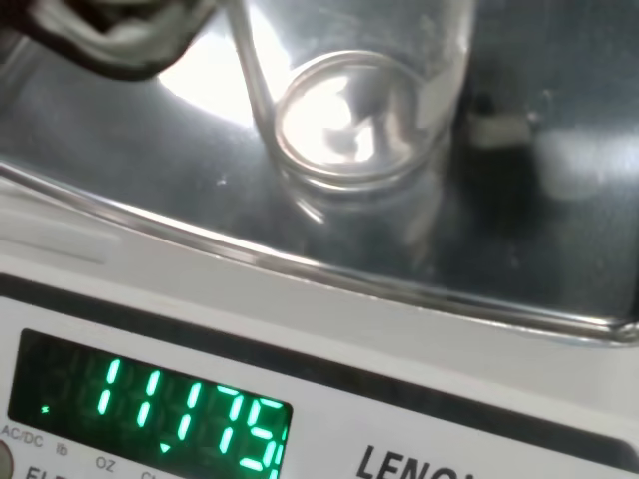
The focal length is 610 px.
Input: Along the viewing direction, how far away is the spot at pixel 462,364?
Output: roughly 5.5 inches
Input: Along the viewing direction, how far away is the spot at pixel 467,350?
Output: roughly 5.5 inches
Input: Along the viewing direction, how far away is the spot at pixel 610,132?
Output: roughly 5.7 inches
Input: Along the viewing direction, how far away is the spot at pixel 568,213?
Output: roughly 5.4 inches
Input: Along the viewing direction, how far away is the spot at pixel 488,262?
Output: roughly 5.2 inches
